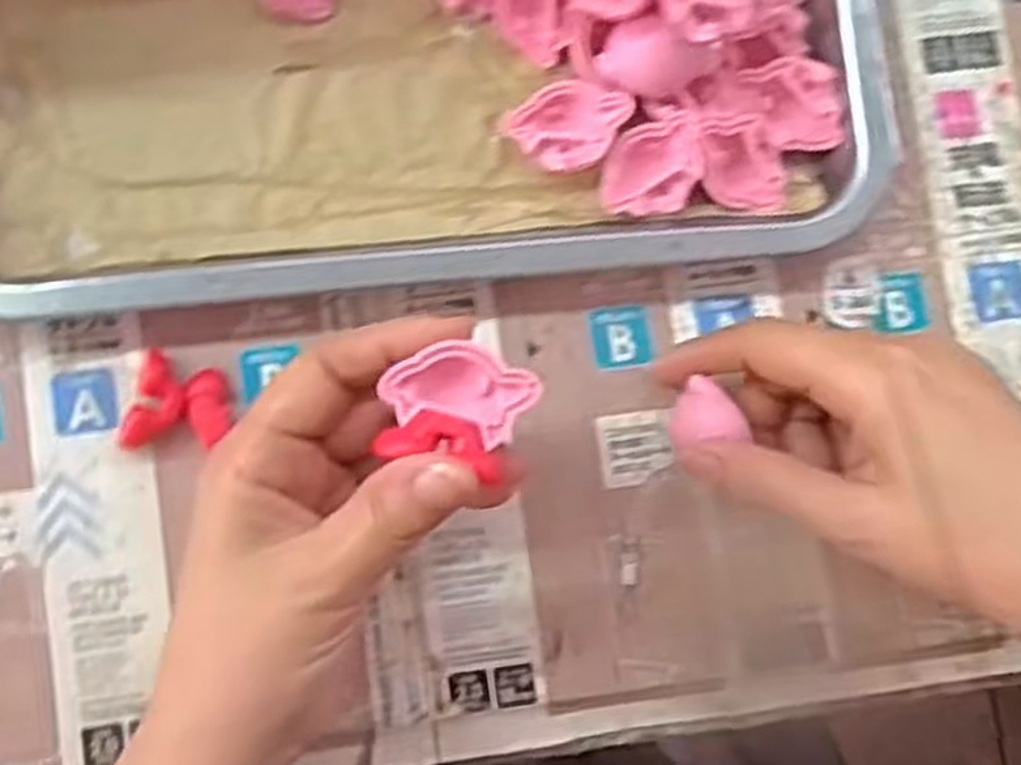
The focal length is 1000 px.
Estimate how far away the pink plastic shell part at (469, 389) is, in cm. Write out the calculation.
Edge pixels: (386, 371), (533, 408)
Real size: about 3.8 cm
Size in the image = sqrt((533 - 386)^2 + (408 - 371)^2) = 152 px
Distance = focal length * real size / size in the image = 1000 * 3.8 / 152 = 25.0 cm
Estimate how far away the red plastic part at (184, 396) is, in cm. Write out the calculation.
Edge pixels: (120, 421), (234, 421)
Real size: about 3.6 cm
Size in the image = 234 - 120 = 114 px
Distance = focal length * real size / size in the image = 1000 * 3.6 / 114 = 31.6 cm
